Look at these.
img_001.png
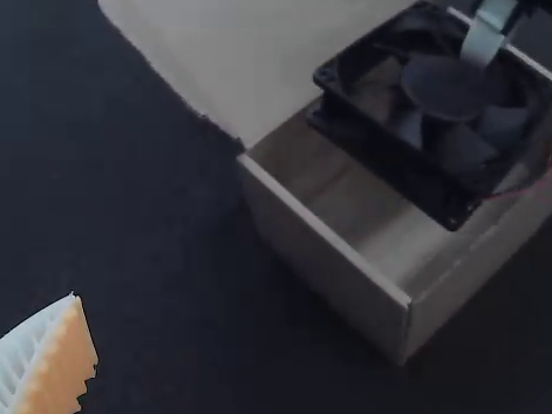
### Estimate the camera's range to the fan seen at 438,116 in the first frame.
The image puts the fan seen at 438,116 in the first frame at a depth of 29.1cm.

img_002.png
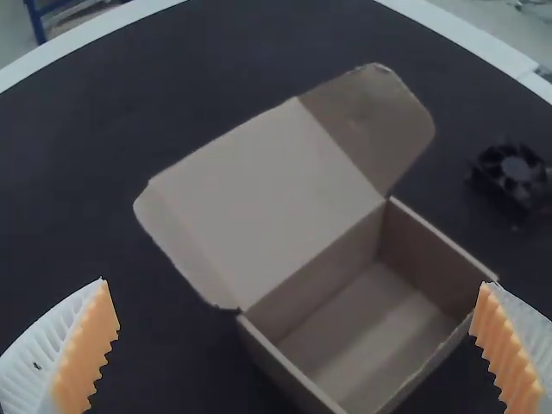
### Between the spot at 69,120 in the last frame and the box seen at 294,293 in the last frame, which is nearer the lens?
Measured from the camera, the closer of the box seen at 294,293 in the last frame and the spot at 69,120 in the last frame is the box seen at 294,293 in the last frame.

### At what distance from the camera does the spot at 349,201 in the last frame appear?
The spot at 349,201 in the last frame sits 39.9cm from the camera.

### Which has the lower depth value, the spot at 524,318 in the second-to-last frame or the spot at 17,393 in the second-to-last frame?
Of the spot at 17,393 in the second-to-last frame and the spot at 524,318 in the second-to-last frame, the one nearer the lens is the spot at 17,393 in the second-to-last frame.

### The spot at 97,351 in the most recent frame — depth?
The image puts the spot at 97,351 in the most recent frame at a depth of 11.8cm.

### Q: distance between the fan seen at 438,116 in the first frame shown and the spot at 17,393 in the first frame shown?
The direct distance between the fan seen at 438,116 in the first frame shown and the spot at 17,393 in the first frame shown works out to 23.7cm.

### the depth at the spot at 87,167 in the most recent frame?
The image puts the spot at 87,167 in the most recent frame at a depth of 58.6cm.

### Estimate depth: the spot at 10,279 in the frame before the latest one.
From where the picture was taken, the spot at 10,279 in the frame before the latest one is about 42.9cm away.

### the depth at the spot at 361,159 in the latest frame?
The spot at 361,159 in the latest frame has a depth from the camera of 40.7cm.

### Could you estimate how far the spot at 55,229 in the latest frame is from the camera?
Relative to the camera, the spot at 55,229 in the latest frame sits at a depth of 51.9cm.

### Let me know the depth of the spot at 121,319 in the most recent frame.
The spot at 121,319 in the most recent frame is at a depth of 44.1cm.

